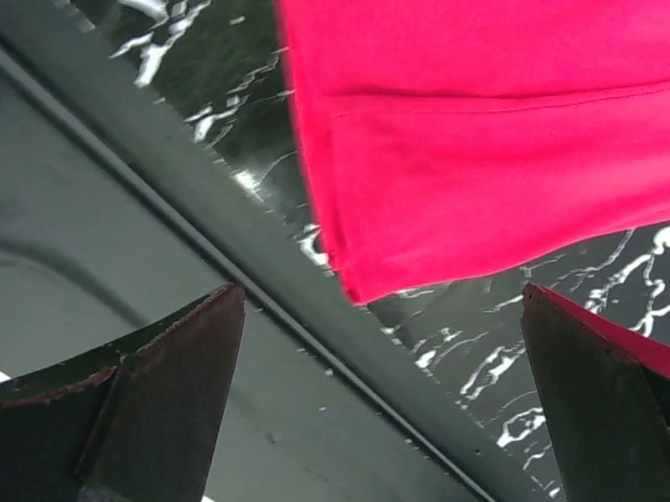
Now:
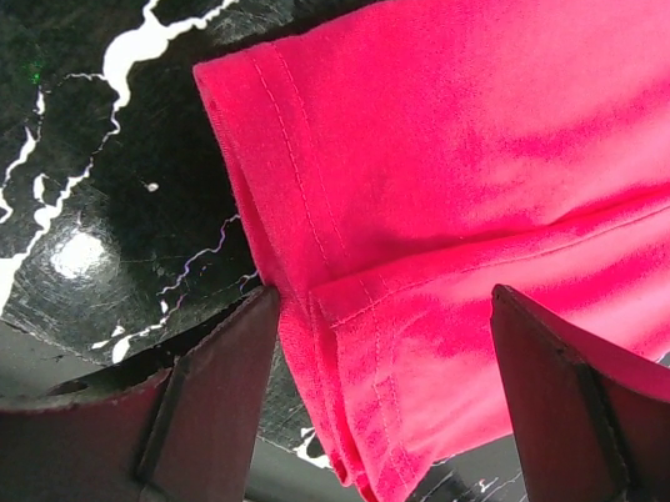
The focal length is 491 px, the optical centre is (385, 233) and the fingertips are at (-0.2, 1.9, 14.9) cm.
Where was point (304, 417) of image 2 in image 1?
[311, 211]
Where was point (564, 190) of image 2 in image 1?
[504, 71]
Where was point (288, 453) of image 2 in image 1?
[291, 242]
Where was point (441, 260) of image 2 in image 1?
[411, 100]
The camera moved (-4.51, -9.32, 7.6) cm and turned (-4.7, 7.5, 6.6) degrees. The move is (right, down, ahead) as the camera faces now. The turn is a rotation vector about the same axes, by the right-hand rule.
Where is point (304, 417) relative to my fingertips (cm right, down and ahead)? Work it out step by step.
Match in image 1: (311, 211)
Lens distortion: small
With the camera's turn undone = (311, 211) rotated by (4.7, -7.5, -6.6) degrees = (238, 182)
Disparity in y = 182 − 417 = -235 px
Pixels from centre = 182 − 233 = -51 px
Depth = (focal length × move down − pixels from centre × move ahead) ÷ disparity = (491 × (-9.32) − (-51) × 7.6) ÷ (-235) = (-4576.12 − (-387.6)) ÷ (-235) = -4188.52 ÷ (-235) = 17.8 cm
Right of the camera = (x − centre x) × depth ÷ focal length = (304 − 385) × 17.8 ÷ 491 = -2.9 cm
Down from the camera = (y − centre y) × depth ÷ focal length = (417 − 233) × 17.8 ÷ 491 = 6.7 cm
Offset = (right, down, depth) − fingertips = (-2.9, 6.7, 17.8) − (-0.2, 1.9, 14.9) = (-2.7, 4.8, 2.9) cm
Would closing now pinch that exact spot? no
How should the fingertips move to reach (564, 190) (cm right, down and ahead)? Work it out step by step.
Match in image 1: (504, 71)
Lens distortion: small
With the camera's turn undone = (504, 71) rotated by (4.7, -7.5, -6.6) degrees = (419, 20)
Disparity in y = 20 − 190 = -170 px
Pixels from centre = 20 − 233 = -213 px
Depth = (focal length × move down − pixels from centre × move ahead) ÷ disparity = (491 × (-9.32) − (-213) × 7.6) ÷ (-170) = (-4576.12 − (-1618.8)) ÷ (-170) = -2957.32 ÷ (-170) = 17.4 cm
Right of the camera = (x − centre x) × depth ÷ focal length = (564 − 385) × 17.4 ÷ 491 = 6.3 cm
Down from the camera = (y − centre y) × depth ÷ focal length = (190 − 233) × 17.4 ÷ 491 = -1.5 cm
Offset = (right, down, depth) − fingertips = (6.3, -1.5, 17.4) − (-0.2, 1.9, 14.9) = (6.5, -3.4, 2.5) cm
Would closing now pinch that exact spot? no
